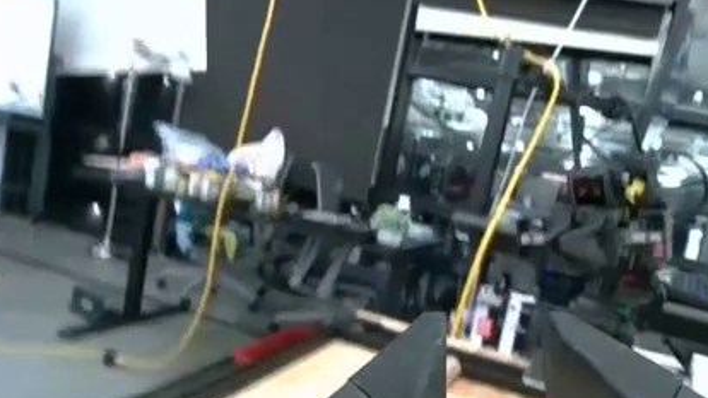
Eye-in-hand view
Ranking pixel [89, 41] and pixel [190, 197] by depth, the farther comes out as pixel [89, 41].
For pixel [443, 106] versus pixel [55, 58], the deeper object is pixel [55, 58].
The range from the camera to pixel [279, 31] is 13.0 ft.
Pixel [342, 347] is at a depth of 2.6 ft.
The camera depth at pixel [41, 137] is 15.9 ft.
